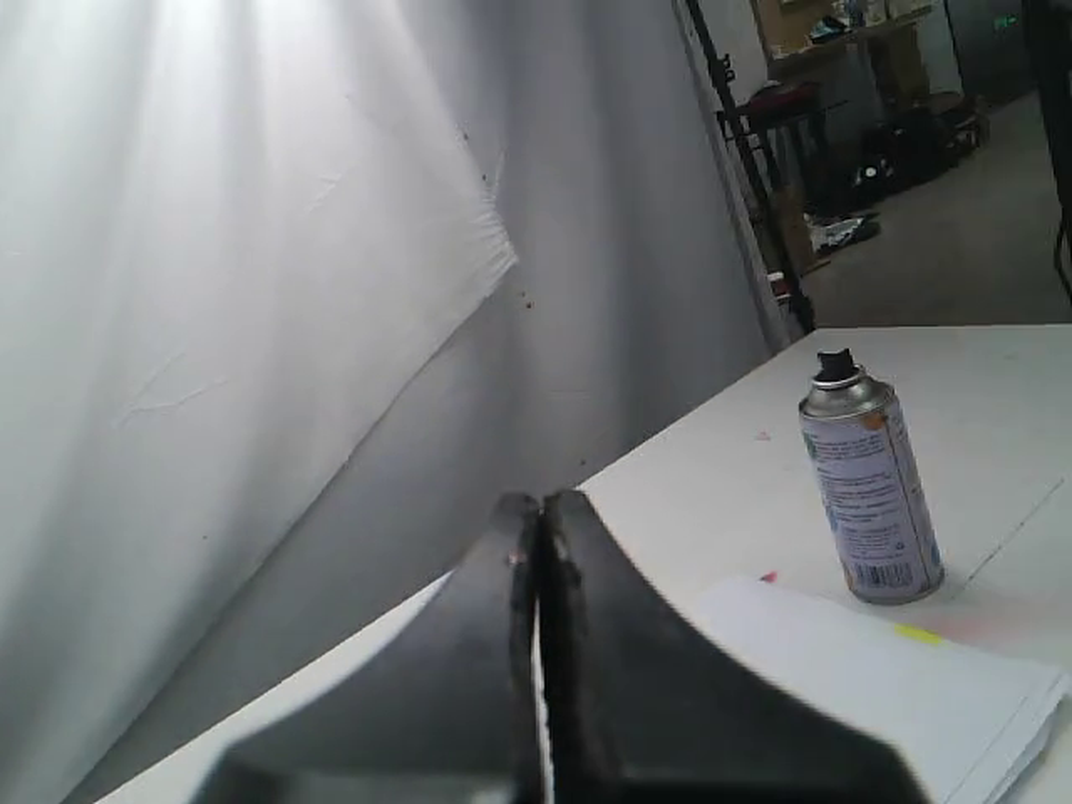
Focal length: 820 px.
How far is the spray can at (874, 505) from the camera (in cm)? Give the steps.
True size ≈ 16.5 cm
Edges: (831, 352), (903, 603)
Apparent size = √((903 - 831)² + (603 - 352)²) = 261 px
Depth = focal length × true size / apparent size = 820 × 16.5 / 261 = 51.8 cm
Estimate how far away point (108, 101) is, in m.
0.796
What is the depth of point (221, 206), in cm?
86.5
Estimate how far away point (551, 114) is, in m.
1.078
